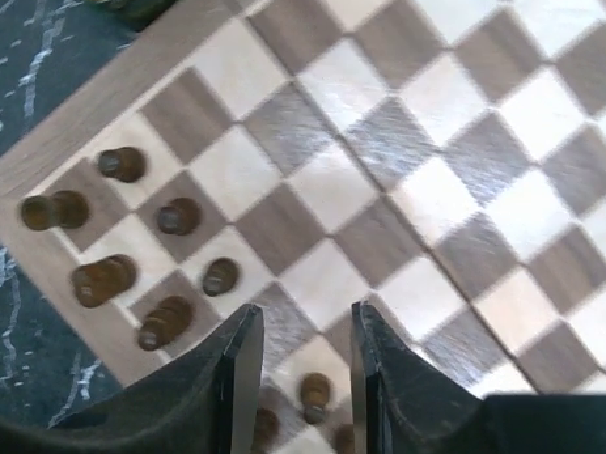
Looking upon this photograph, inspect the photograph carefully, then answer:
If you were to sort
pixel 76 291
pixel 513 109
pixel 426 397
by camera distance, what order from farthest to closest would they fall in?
pixel 513 109, pixel 76 291, pixel 426 397

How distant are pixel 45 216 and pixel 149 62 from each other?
0.08 meters

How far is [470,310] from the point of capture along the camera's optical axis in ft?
0.80

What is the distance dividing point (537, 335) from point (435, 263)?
5.6 centimetres

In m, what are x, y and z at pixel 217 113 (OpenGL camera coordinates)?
(-0.035, 0.047, -0.242)

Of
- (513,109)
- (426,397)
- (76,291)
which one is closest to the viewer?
(426,397)

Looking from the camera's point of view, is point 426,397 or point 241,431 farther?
point 241,431

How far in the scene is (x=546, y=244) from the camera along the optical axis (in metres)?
0.24

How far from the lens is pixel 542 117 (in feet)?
0.77

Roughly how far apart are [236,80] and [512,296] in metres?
0.15

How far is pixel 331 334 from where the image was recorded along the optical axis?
24.7cm

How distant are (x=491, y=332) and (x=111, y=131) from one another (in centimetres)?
18.5

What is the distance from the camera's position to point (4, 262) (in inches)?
10.96

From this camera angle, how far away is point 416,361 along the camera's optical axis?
9.9 centimetres

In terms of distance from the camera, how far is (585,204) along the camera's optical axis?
0.24 metres

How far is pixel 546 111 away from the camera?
236 millimetres

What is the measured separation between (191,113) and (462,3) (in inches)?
4.78

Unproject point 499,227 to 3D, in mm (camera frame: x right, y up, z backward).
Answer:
(85, 0, -240)

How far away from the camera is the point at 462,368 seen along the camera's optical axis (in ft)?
0.80

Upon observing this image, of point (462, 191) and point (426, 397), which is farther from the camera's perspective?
point (462, 191)

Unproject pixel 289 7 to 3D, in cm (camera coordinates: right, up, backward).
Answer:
(-0.5, 9.0, -23.7)

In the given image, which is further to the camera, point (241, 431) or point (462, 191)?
point (462, 191)

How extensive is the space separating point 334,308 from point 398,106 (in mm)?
90
